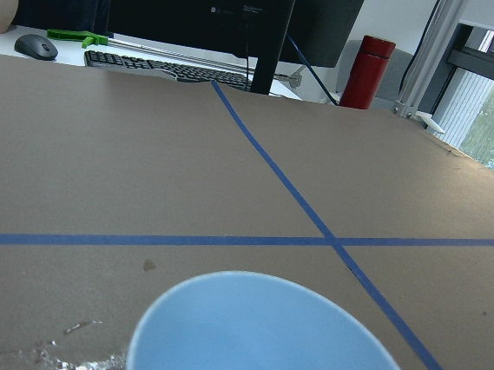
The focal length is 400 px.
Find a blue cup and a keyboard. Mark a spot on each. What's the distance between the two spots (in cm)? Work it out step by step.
Blue cup: pixel (189, 333), depth ≈ 16.2 cm
Keyboard: pixel (95, 59), depth ≈ 92.5 cm
Gap in the image plane ≈ 46.0 cm
Depth gap = 92.5 - 16.2 = 76.3 cm
Total distance = sqrt(gap in the image plane^2 + depth gap^2) = sqrt(46.0^2 + 76.3^2) = 89.1 cm
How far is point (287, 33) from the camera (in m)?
0.788
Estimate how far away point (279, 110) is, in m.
0.614
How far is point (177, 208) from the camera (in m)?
0.315
